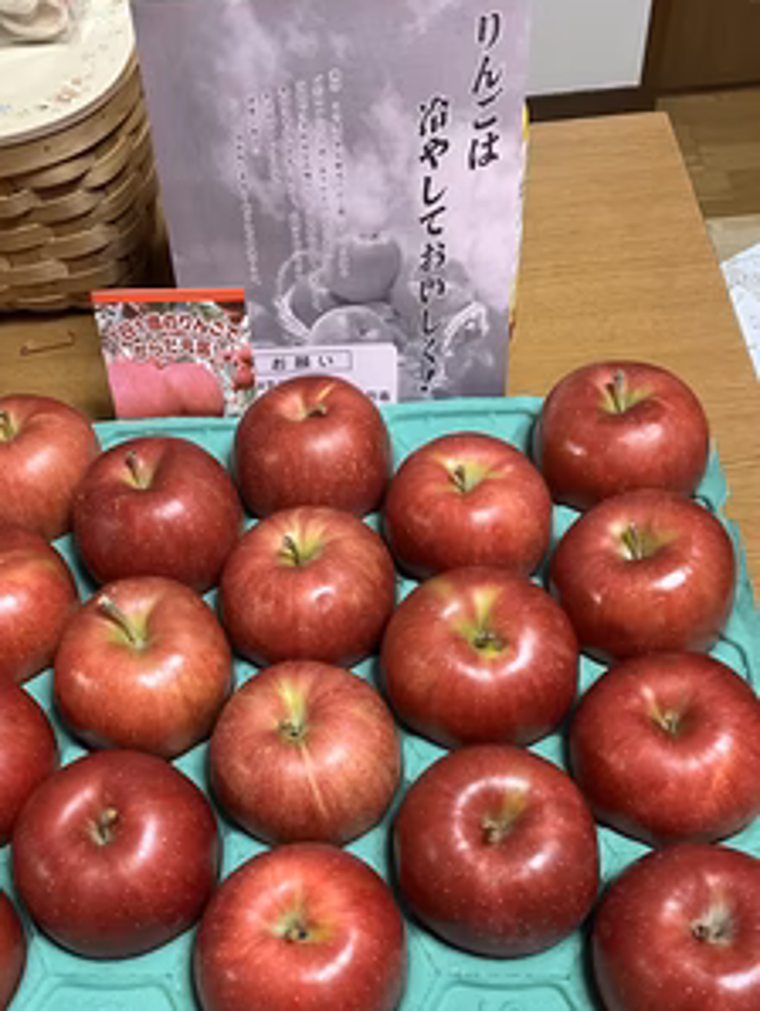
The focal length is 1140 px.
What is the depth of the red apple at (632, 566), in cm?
56.5
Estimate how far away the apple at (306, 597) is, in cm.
57.0
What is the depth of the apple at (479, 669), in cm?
54.4
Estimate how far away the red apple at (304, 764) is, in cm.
51.9
